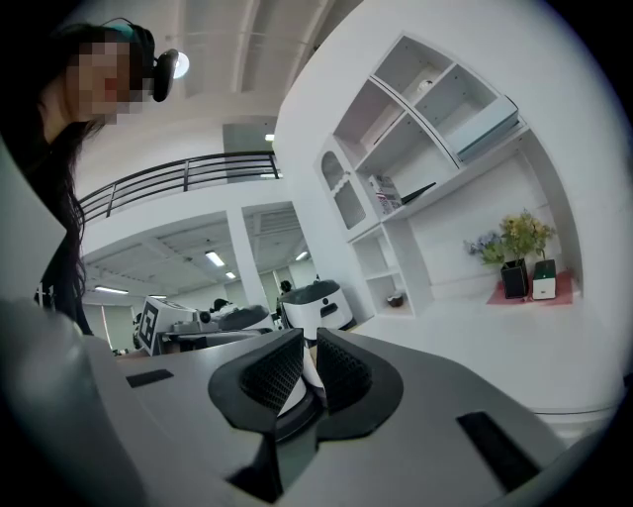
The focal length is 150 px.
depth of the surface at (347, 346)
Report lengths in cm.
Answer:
Depth: 8.2 centimeters.
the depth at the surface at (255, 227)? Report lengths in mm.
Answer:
Estimated at 2825 millimeters.
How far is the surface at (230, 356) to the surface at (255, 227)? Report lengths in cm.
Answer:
~304.5 centimeters
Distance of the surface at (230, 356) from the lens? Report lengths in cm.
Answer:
Somewhere near 6.4 centimeters.
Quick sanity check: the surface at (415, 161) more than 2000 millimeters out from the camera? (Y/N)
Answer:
N
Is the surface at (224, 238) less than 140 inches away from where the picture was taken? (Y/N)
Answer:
Y
